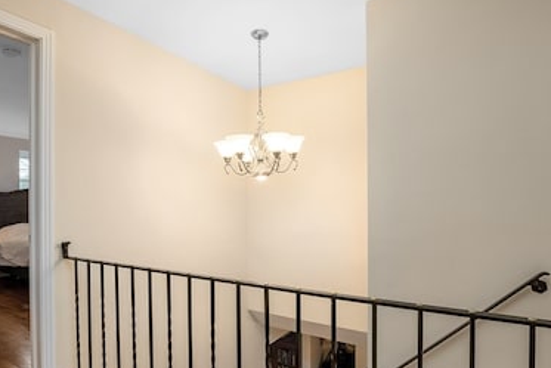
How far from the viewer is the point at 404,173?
7.34 ft

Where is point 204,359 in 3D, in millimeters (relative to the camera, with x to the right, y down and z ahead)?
(-689, 1715, 3373)

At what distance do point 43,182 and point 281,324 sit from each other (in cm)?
306

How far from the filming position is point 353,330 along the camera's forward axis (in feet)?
11.2

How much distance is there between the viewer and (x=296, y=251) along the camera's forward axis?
3.75m

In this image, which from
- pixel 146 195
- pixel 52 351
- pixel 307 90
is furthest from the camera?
pixel 307 90

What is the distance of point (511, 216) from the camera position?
6.29 ft

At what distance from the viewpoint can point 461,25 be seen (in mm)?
2128

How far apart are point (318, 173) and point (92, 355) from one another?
2.47 m

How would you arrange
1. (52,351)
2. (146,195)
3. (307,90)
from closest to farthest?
(52,351) < (146,195) < (307,90)

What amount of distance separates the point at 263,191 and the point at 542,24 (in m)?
2.71

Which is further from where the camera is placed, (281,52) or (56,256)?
(281,52)

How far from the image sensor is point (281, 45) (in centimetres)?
303

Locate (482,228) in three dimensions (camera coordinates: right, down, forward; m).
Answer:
(1.14, 0.25, 1.99)

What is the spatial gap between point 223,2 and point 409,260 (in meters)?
2.01

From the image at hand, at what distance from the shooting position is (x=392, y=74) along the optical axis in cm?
231

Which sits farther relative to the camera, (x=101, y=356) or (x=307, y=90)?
(x=307, y=90)

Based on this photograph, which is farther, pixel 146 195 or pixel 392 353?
pixel 146 195

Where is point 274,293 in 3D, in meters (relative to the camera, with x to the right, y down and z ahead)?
(-0.02, 1.23, 3.94)

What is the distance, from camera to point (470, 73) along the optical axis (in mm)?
2080

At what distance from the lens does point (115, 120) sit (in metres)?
2.59

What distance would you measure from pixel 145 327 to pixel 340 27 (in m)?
2.72

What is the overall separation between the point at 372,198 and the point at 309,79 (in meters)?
1.85
